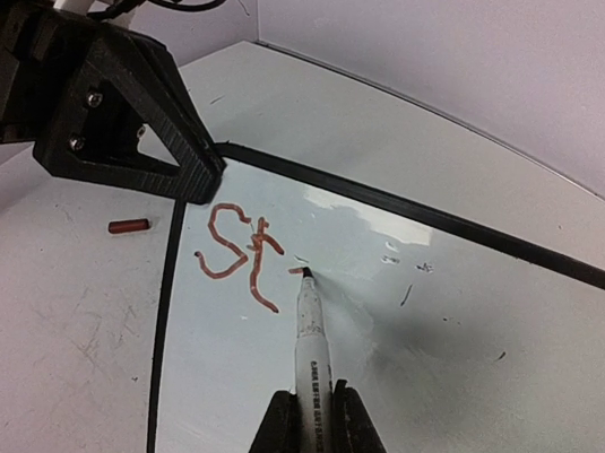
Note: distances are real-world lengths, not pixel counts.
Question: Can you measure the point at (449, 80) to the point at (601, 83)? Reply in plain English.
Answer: The 3D distance between the point at (449, 80) and the point at (601, 83) comes to 23 centimetres.

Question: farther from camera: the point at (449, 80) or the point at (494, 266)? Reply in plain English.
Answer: Between the point at (449, 80) and the point at (494, 266), the object deeper in the scene is the point at (449, 80).

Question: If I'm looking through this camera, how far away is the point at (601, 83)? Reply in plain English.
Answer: The estimated depth of the point at (601, 83) from the camera is 36 centimetres.

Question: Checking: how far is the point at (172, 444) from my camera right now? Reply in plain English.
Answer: The z-distance from the camera to the point at (172, 444) is 19 centimetres.

